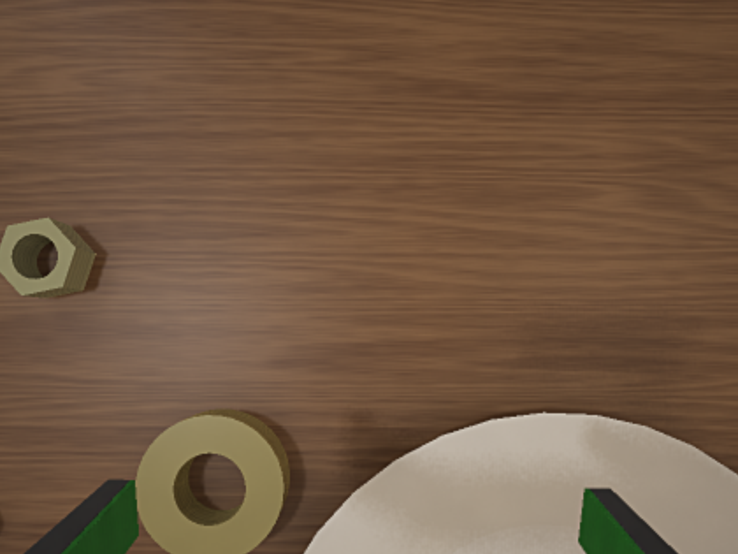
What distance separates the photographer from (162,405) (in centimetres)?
23.4

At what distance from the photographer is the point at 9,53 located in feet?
0.831

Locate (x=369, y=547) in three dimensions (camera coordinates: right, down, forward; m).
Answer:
(0.000, 0.124, 0.213)

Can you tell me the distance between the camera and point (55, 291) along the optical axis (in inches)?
8.97

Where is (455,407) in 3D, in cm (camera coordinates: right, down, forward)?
(4.3, 6.5, 23.5)

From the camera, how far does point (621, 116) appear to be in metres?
0.254

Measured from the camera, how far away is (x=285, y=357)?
0.778ft

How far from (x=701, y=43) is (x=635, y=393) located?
179 mm

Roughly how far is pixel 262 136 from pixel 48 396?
6.41 inches

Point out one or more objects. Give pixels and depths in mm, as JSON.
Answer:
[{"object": "nut", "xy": [27, 254], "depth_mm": 234}]

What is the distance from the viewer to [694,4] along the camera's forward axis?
261 millimetres

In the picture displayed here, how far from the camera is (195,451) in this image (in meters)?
0.213

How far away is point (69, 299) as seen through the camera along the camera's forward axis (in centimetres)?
23.9
